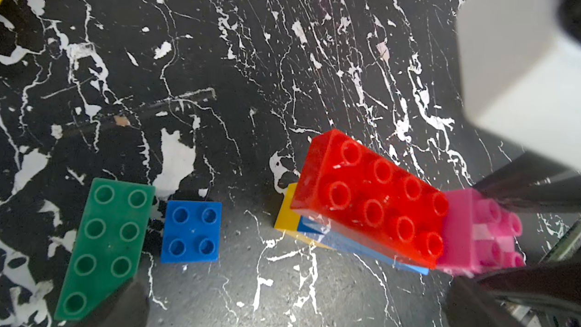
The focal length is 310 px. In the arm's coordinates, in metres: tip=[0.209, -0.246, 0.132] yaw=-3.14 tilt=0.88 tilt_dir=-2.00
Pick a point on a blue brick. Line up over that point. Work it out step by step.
Blue brick: at (190, 241)
Spot straight below the gripper: (216, 257)
Error right in the image ≈ -0.020 m
Error up in the image ≈ 0.011 m
Image right, in the arm's axes = (cos(yaw), sin(yaw)) = (cos(-3.14), sin(-3.14)) = (-1.000, -0.002)
Image up, in the arm's axes = (-sin(yaw), cos(yaw)) = (0.002, -1.000)
Move = error right × image right + error up × image up = -0.020 × (-1.000, -0.002) + 0.011 × (0.002, -1.000) = (0.020, -0.011) m
Target = tip + move = (0.209, -0.246) + (0.020, -0.011) = (0.229, -0.257) m
Length of the move = √(0.020² + (-0.011)²) = 0.023 m
Already lined up (within 0.02 m)? 0.023 ≥ 0.02, so no
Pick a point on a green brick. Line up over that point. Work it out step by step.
Green brick: at (104, 260)
Spot straight below the gripper: (216, 257)
Error right in the image ≈ -0.061 m
Error up in the image ≈ 0.003 m
Image right, in the arm's axes = (cos(yaw), sin(yaw)) = (cos(-3.14), sin(-3.14)) = (-1.000, -0.002)
Image up, in the arm's axes = (-sin(yaw), cos(yaw)) = (0.002, -1.000)
Move = error right × image right + error up × image up = -0.061 × (-1.000, -0.002) + 0.003 × (0.002, -1.000) = (0.061, -0.003) m
Target = tip + move = (0.209, -0.246) + (0.061, -0.003) = (0.270, -0.249) m
Length of the move = √(0.061² + (-0.003)²) = 0.061 m
Already lined up (within 0.02 m)? 0.061 ≥ 0.02, so no
